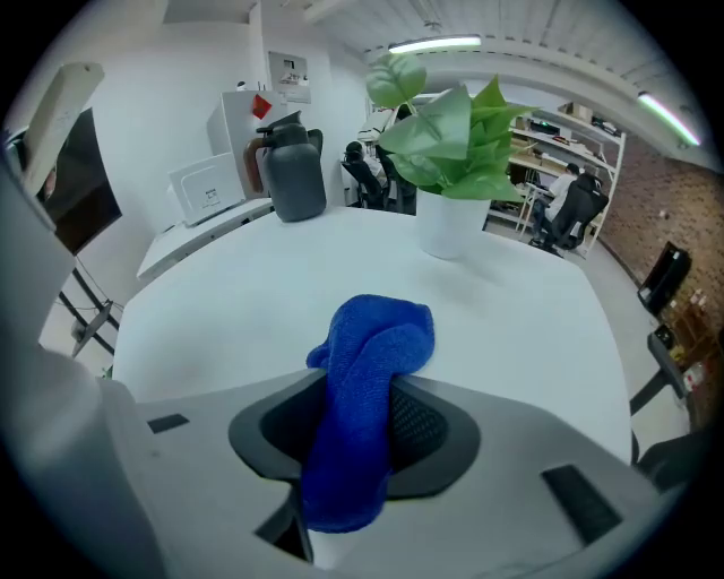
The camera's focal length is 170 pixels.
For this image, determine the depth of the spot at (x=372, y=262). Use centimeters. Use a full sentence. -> The distance from the camera to the spot at (x=372, y=262) is 22 cm.
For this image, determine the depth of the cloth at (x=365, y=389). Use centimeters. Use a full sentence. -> The distance from the camera to the cloth at (x=365, y=389) is 8 cm.
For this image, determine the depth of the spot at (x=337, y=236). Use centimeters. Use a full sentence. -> The distance from the camera to the spot at (x=337, y=236) is 29 cm.
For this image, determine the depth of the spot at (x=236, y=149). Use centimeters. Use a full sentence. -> The distance from the camera to the spot at (x=236, y=149) is 80 cm.
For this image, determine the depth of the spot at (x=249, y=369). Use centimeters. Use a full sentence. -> The distance from the camera to the spot at (x=249, y=369) is 12 cm.
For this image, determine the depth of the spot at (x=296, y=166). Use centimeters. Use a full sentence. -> The distance from the camera to the spot at (x=296, y=166) is 30 cm.
